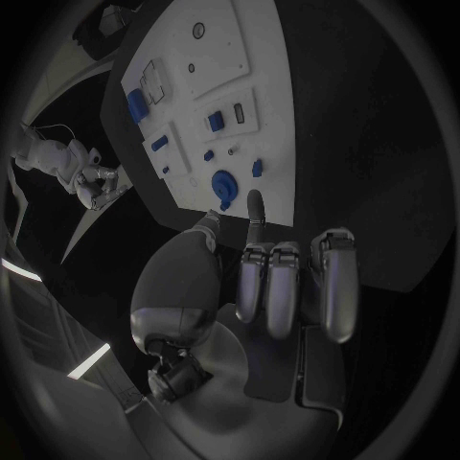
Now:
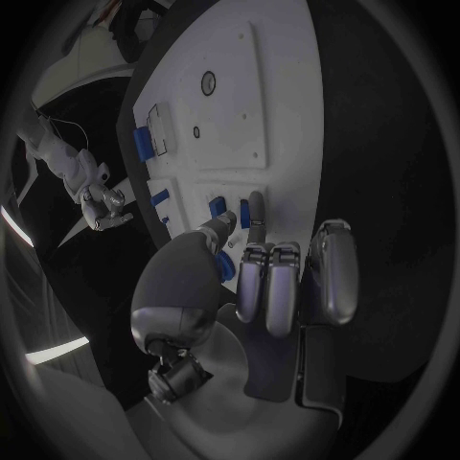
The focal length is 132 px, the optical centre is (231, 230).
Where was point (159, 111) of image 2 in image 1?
[155, 65]
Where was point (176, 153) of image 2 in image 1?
[172, 97]
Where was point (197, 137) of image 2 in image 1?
[192, 71]
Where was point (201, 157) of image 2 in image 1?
[197, 86]
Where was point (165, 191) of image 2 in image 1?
[163, 137]
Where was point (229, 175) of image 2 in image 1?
[222, 92]
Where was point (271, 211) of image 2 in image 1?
[259, 106]
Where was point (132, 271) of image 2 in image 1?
[136, 262]
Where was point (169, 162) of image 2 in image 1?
[165, 109]
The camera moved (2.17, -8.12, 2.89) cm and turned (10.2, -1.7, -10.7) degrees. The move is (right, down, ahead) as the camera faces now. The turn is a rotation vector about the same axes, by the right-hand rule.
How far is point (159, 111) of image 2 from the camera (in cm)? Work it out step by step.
Match in image 1: (155, 65)
Lens distortion: too large to triangulate
Estimated depth ≈ 15.0 cm
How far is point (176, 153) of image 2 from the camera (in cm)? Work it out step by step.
Match in image 1: (172, 97)
Lens distortion: too large to triangulate
Estimated depth ≈ 19.7 cm
